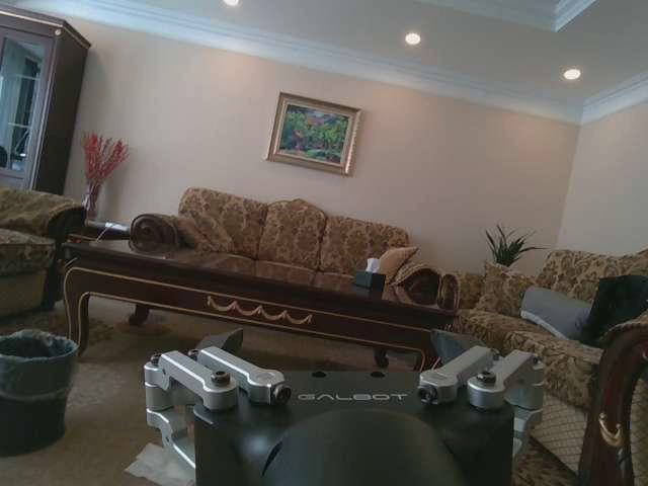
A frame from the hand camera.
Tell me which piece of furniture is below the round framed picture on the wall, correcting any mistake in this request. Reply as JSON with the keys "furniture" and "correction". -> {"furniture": "sofa", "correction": "The framed picture is rectangular, not round."}
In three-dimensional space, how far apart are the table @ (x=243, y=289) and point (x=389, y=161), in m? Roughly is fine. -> 2.5 metres.
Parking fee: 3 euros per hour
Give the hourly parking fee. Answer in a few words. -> 3 euros
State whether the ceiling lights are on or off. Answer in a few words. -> They are on
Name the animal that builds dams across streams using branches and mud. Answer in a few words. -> The beaver
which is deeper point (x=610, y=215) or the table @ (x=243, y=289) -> Point (x=610, y=215).
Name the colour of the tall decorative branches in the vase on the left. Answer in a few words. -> Red
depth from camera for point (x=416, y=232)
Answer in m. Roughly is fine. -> 3.8 metres.
